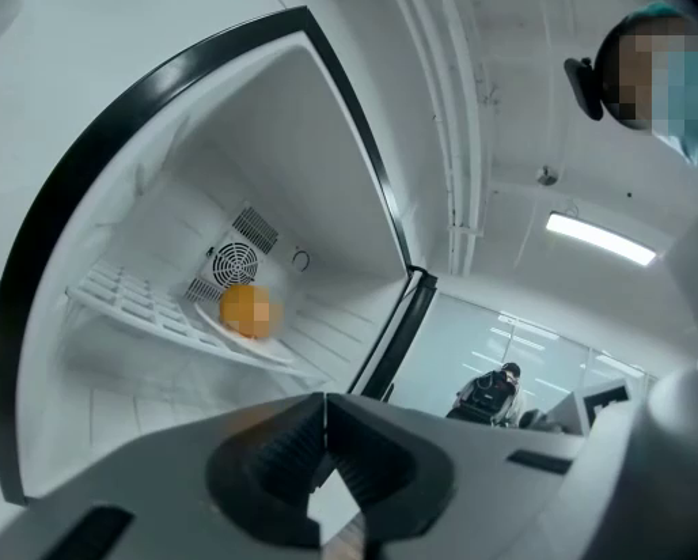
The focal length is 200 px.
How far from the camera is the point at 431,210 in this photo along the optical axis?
2324mm

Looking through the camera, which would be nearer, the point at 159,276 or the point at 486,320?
the point at 159,276

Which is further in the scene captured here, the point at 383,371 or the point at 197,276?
the point at 383,371

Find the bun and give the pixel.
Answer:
(249, 309)

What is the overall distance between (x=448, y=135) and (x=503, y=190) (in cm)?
131.6

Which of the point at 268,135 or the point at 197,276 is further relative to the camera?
the point at 197,276

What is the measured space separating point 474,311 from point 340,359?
9.560ft

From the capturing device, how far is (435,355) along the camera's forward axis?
2.56 metres

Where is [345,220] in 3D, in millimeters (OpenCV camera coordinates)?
(-4, -89, 304)

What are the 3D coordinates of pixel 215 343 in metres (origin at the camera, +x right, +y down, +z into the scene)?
(-0.125, 0.059, 0.162)

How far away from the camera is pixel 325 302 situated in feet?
1.37

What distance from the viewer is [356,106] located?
0.16 meters

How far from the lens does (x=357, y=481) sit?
0.07 meters

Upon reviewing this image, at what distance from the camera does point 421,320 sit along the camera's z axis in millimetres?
360

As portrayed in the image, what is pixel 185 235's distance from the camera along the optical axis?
0.782 feet

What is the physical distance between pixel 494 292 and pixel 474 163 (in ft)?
6.31

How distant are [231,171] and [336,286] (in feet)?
0.93

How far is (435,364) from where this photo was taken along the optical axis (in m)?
2.50
